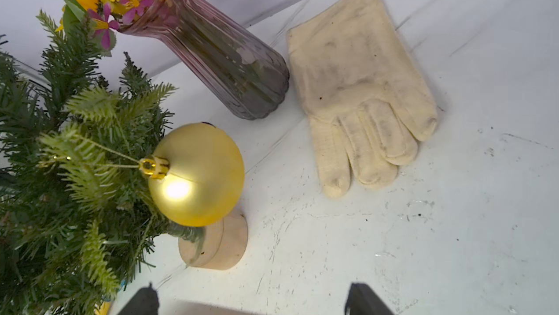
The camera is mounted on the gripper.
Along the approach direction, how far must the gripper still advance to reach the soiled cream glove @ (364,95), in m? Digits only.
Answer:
0.257
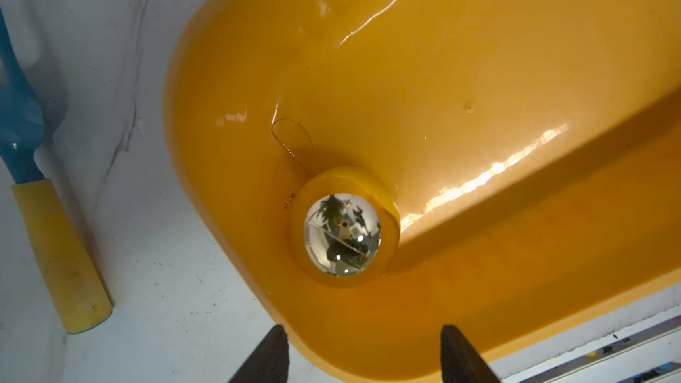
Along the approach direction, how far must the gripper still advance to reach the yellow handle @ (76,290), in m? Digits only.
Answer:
0.072
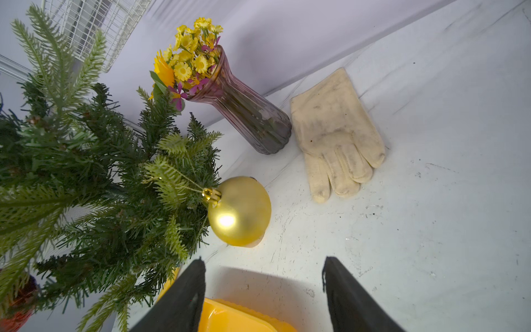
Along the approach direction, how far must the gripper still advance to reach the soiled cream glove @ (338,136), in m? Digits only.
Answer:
0.263
